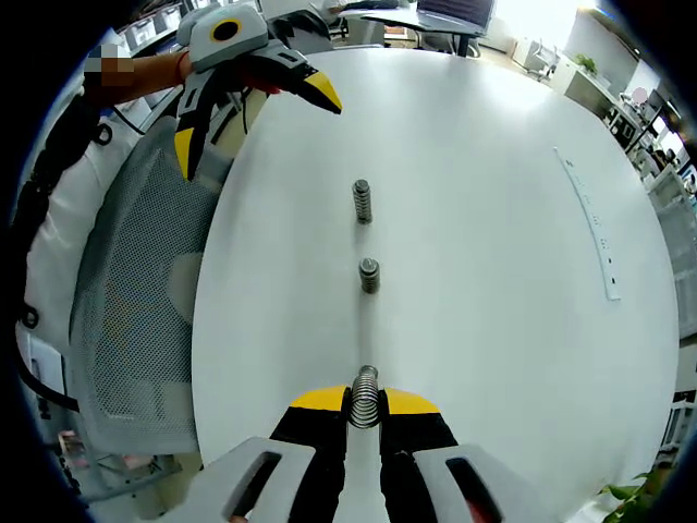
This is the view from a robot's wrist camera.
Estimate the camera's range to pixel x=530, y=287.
approx. 21.0 cm
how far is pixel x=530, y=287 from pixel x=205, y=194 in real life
approx. 45.3 cm
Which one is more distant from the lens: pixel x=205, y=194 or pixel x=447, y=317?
pixel x=205, y=194
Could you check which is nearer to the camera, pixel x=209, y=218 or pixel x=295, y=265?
pixel x=295, y=265
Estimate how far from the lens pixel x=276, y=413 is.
approx. 19.3 cm
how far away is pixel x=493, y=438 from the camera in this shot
approx. 16.9 cm
